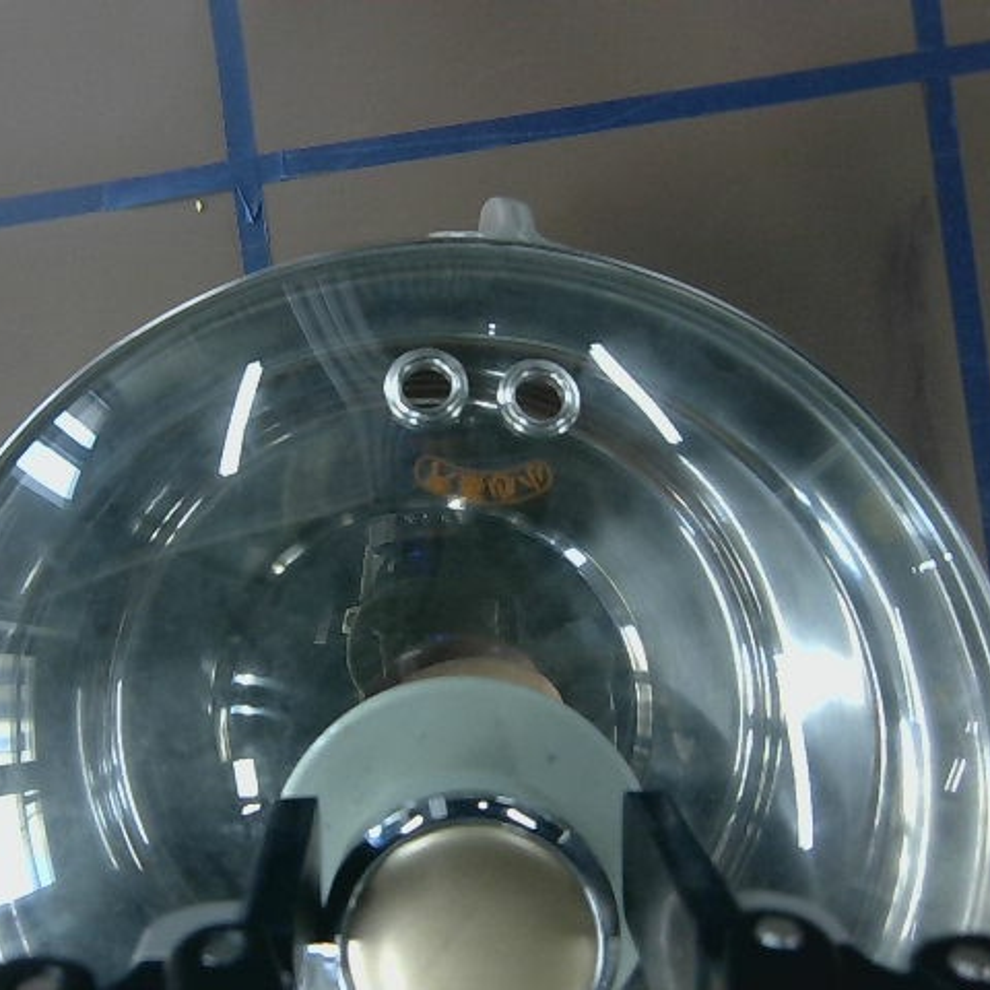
(1) To center the lid at (535, 463) on the gripper's axis, what sideways and vertical motion is required? Roughly is fine.
Solution: 26 mm right, then 57 mm up
(2) how far is the lid at (535, 463) in front of gripper along the direction its pointing
Roughly is fine.
Solution: 116 mm
